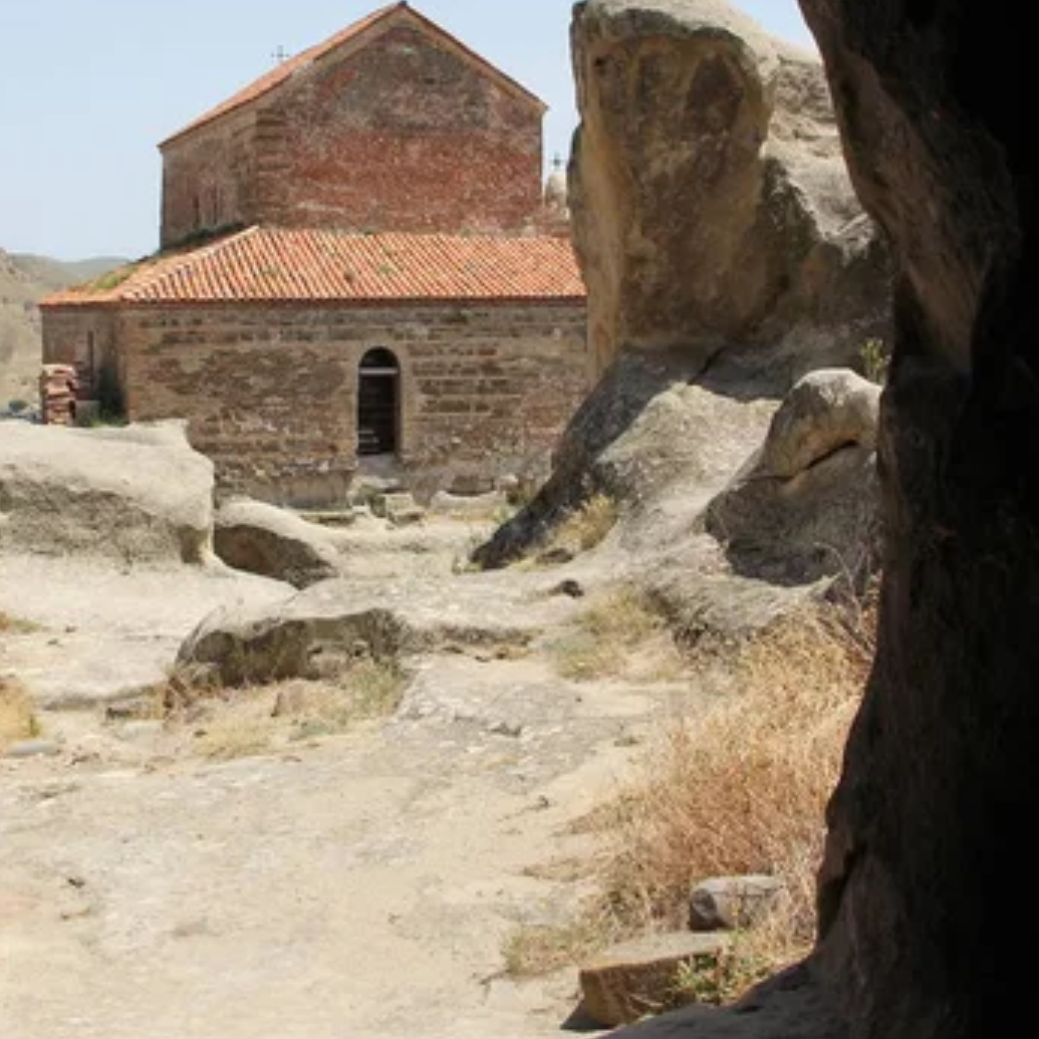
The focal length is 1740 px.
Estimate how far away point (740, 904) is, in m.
4.320
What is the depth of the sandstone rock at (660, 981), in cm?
416.4
